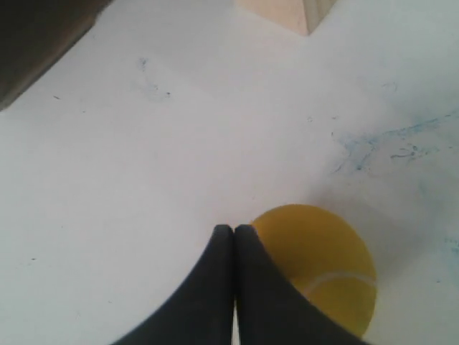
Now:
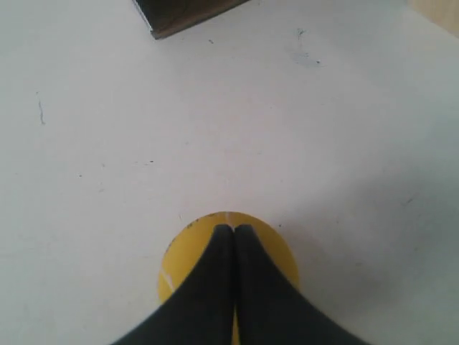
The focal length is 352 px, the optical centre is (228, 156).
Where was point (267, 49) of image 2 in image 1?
[116, 91]
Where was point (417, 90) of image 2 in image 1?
[262, 99]
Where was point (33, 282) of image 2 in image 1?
out of view
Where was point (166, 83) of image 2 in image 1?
[23, 161]
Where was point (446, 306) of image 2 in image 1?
hidden
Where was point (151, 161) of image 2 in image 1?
[31, 258]
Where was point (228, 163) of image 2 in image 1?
[107, 235]
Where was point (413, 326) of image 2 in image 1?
out of view
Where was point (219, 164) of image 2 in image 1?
[99, 239]
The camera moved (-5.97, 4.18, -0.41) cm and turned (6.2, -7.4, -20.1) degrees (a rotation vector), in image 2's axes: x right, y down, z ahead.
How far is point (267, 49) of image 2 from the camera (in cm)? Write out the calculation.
In image 1: (116, 91)
Lens distortion: small
Without the rotation = (116, 91) rotated by (-6.2, 7.4, 20.1) degrees = (186, 105)
Shift in x = 186 - 267 = -81 px
Pixels from centre = 186 - 228 = -42 px
Depth = (focal length × move right - pixels from centre × move ahead) / shift = (352 × (-5.97) - (-42) × (-0.41)) / (-81) = (-2101.44 - 17.22) / (-81) = -2118.66 / (-81) = 26.2 cm
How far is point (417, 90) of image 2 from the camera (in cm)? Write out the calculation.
In image 1: (262, 99)
Lens distortion: small
Without the rotation = (262, 99) rotated by (-6.2, 7.4, 20.1) degrees = (319, 159)
Shift in x = 319 - 417 = -98 px
Pixels from centre = 319 - 228 = 91 px
Depth = (focal length × move right - pixels from centre × move ahead) / shift = (352 × (-5.97) - 91 × (-0.41)) / (-98) = (-2101.44 - (-37.31)) / (-98) = -2064.13 / (-98) = 21.1 cm
